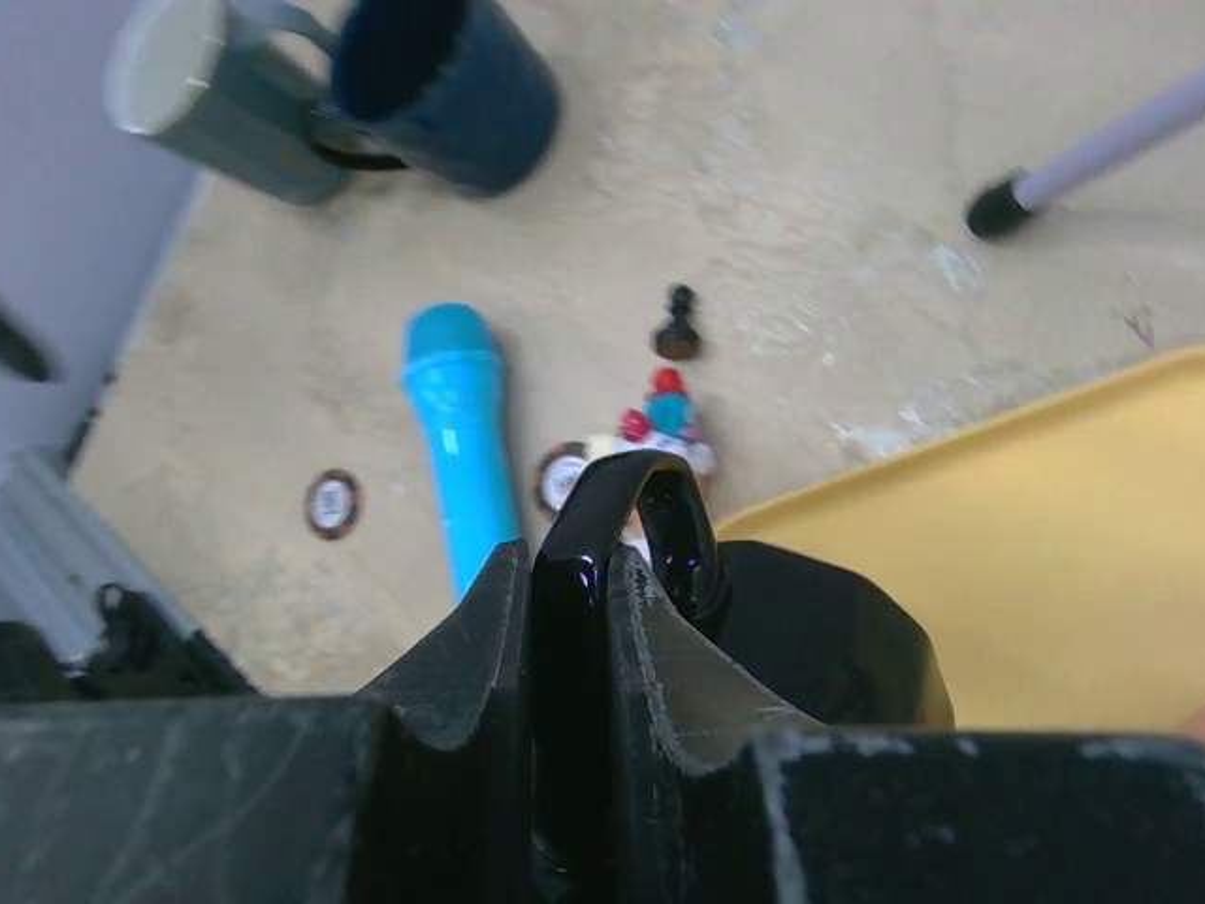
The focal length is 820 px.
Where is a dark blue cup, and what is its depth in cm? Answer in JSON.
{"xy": [441, 83], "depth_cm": 35.1}
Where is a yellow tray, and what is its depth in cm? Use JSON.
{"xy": [1113, 541], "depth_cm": 27.3}
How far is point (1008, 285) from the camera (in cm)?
30.6
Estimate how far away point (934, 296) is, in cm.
31.8
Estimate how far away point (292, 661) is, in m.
0.451
